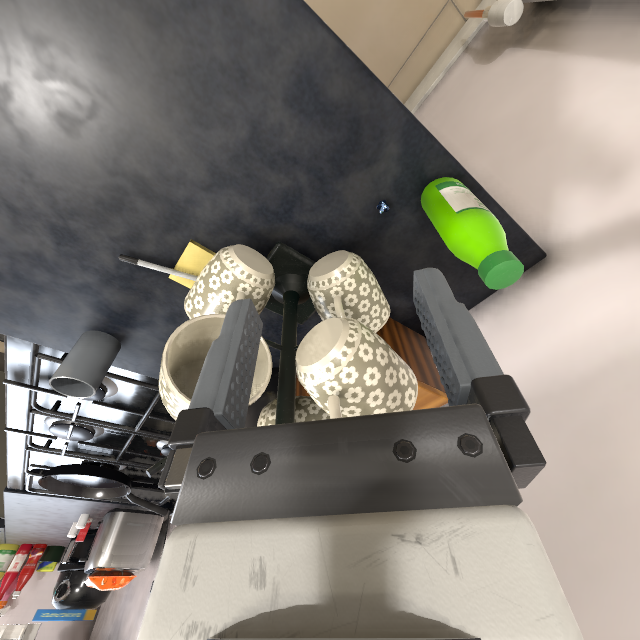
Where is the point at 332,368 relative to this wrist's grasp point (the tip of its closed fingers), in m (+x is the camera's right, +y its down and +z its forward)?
(0.004, 0.047, 0.097)

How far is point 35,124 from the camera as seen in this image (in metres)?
0.285

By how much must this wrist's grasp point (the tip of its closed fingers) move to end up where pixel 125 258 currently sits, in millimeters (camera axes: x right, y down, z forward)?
(-254, -69, 247)

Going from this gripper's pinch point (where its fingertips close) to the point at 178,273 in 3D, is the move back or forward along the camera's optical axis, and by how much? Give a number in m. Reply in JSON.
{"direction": "forward", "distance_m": 0.267}

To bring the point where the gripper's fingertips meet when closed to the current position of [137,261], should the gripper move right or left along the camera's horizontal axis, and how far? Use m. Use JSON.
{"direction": "left", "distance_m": 0.241}

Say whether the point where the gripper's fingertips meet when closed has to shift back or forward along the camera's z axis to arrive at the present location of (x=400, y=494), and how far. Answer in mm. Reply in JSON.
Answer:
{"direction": "back", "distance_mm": 74}

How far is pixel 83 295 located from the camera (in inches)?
17.12

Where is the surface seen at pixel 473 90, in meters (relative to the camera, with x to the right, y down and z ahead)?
(0.384, -0.574, 0.739)

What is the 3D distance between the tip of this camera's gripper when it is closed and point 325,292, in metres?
0.203

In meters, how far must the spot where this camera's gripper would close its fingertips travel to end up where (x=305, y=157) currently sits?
0.247

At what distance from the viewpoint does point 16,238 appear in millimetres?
367

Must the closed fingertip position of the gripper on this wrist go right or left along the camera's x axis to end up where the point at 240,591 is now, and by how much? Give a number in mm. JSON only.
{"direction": "left", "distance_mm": 19}

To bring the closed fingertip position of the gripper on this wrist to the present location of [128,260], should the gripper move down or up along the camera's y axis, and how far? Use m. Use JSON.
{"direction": "up", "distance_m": 0.067}

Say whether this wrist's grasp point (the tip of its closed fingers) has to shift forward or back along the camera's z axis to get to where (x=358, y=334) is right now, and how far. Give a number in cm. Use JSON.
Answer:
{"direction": "forward", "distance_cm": 10.8}

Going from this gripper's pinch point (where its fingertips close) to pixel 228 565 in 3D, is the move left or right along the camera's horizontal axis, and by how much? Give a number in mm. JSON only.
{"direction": "left", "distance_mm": 22}

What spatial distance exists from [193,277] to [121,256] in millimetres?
88

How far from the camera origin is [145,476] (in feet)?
3.481

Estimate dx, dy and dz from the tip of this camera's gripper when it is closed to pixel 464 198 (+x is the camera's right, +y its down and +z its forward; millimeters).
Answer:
(135, -109, 158)
